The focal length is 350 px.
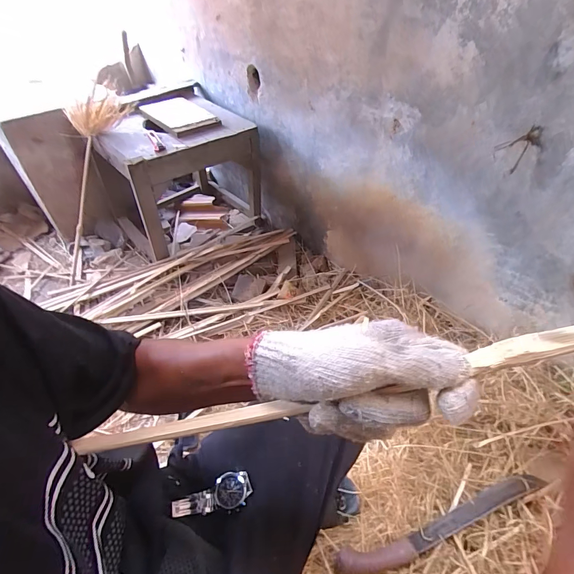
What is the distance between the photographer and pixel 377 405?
0.716 feet

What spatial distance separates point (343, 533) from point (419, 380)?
0.613 m

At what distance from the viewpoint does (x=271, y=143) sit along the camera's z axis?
1.249 meters

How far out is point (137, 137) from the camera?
3.812 ft

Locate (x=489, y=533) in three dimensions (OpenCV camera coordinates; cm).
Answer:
(35.4, 43.2, 61.3)

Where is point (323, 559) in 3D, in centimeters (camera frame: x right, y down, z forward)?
(6.8, 50.2, 64.4)

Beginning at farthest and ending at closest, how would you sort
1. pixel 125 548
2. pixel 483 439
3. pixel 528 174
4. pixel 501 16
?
pixel 483 439 > pixel 528 174 > pixel 501 16 > pixel 125 548

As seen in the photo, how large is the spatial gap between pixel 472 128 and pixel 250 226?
2.953ft

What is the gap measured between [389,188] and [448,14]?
385 millimetres

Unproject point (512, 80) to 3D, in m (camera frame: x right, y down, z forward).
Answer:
(0.398, -0.364, 0.617)

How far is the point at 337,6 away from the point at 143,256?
1020 millimetres

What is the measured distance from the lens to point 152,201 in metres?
1.129

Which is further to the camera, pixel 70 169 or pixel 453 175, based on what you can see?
pixel 70 169

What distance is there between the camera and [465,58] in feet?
2.146

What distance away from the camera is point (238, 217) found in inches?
62.88

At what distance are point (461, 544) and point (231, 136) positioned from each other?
1199mm

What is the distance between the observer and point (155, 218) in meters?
1.169

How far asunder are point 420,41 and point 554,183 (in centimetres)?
38.5

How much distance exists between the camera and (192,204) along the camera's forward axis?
1.659 meters

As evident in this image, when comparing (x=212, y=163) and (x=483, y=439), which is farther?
(x=212, y=163)

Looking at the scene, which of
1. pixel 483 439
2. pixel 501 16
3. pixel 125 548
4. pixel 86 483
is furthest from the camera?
pixel 483 439

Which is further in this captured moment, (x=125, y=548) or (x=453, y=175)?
(x=453, y=175)

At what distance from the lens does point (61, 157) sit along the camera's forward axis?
1324 mm
